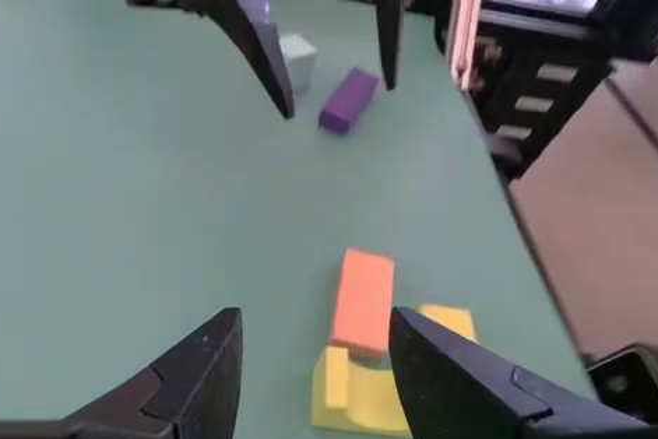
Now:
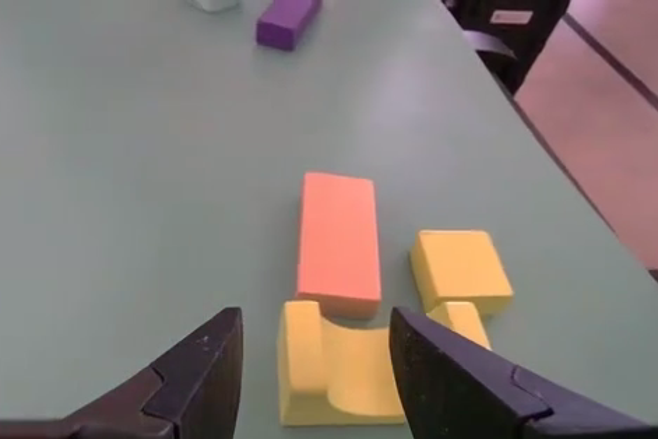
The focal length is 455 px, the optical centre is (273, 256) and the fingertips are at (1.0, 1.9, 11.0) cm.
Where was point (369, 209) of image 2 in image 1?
[388, 282]
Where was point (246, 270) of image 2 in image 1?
[287, 323]
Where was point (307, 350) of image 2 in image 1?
[336, 380]
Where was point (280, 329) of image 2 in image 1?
[317, 364]
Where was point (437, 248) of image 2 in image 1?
[433, 317]
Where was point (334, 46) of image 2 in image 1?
[381, 134]
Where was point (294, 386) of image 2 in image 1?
[326, 405]
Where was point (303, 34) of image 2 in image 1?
[357, 122]
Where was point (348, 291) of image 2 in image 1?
[368, 342]
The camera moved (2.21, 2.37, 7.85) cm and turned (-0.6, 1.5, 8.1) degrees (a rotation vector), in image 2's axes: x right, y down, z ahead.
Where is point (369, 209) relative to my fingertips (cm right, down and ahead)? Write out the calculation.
In image 1: (388, 282)
Lens distortion: small
Without the rotation = (388, 282) rotated by (0.6, -1.5, -8.1) degrees = (378, 262)
Disparity in y = 262 - 209 = 53 px
Pixels from centre = 262 - 256 = 6 px
Depth = (focal length * move down - pixels from centre * move ahead) / disparity = (455 * 2.37 - 6 * 7.85) / 53 = (1078.35 - 47.1) / 53 = 1031.25 / 53 = 19.5 cm
Right of the camera = (x - centre x) * depth / focal length = (369 - 273) * 19.5 / 455 = 4.1 cm
Down from the camera = (y - centre y) * depth / focal length = (209 - 256) * 19.5 / 455 = -2.0 cm
From the fingertips = (right, down, depth) - fingertips = (4.1, -2.0, 19.5) - (1.0, 1.9, 11.0) = (3.1, -3.9, 8.5) cm
Between the fingers? no
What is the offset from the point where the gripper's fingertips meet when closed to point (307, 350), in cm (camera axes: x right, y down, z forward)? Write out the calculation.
In image 1: (336, 380)
Lens distortion: small
Without the rotation = (336, 380) rotated by (0.6, -1.5, -8.1) degrees = (340, 365)
Disparity in x = 340 - 307 = 33 px
Pixels from centre = 340 - 273 = 67 px
Depth = (focal length * move right - pixels from centre * move ahead) / disparity = (455 * 2.21 - 67 * 7.85) / 33 = (1005.55 - 525.95) / 33 = 479.6 / 33 = 14.5 cm
Right of the camera = (x - centre x) * depth / focal length = (307 - 273) * 14.5 / 455 = 1.1 cm
Down from the camera = (y - centre y) * depth / focal length = (350 - 256) * 14.5 / 455 = 3.0 cm
From the fingertips = (right, down, depth) - fingertips = (1.1, 3.0, 14.5) - (1.0, 1.9, 11.0) = (0.1, 1.1, 3.5) cm
Between the fingers? no
